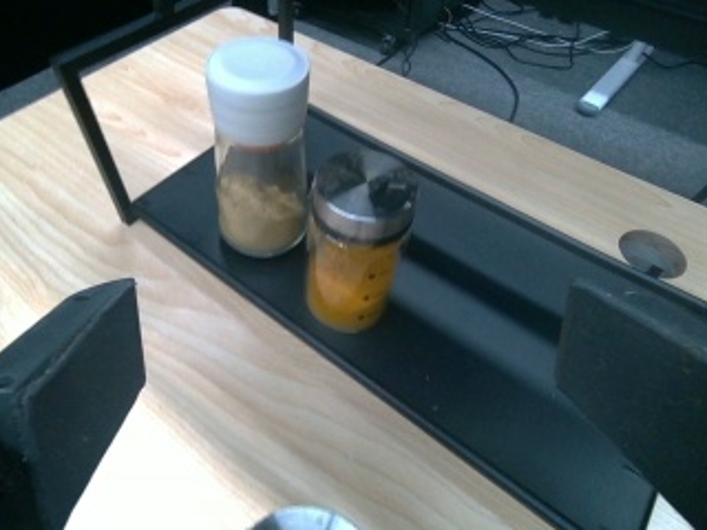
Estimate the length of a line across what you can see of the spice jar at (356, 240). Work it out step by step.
Real size ≈ 5.2 cm
Opposite edges: (308, 236), (402, 244)
Size in pixels = √((402 - 308)² + (244 - 236)²) = 94 px
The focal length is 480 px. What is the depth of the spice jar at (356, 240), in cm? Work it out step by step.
Depth = focal length × real size / size in pixels = 480 × 5.2 / 94 = 26.6 cm
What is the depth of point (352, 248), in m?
0.251
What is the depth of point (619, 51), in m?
1.933
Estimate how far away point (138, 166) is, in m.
0.430
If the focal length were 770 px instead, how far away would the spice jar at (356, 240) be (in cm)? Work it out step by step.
Depth = focal length × real size / size in pixels = 770 × 5.2 / 94 = 42.6 cm
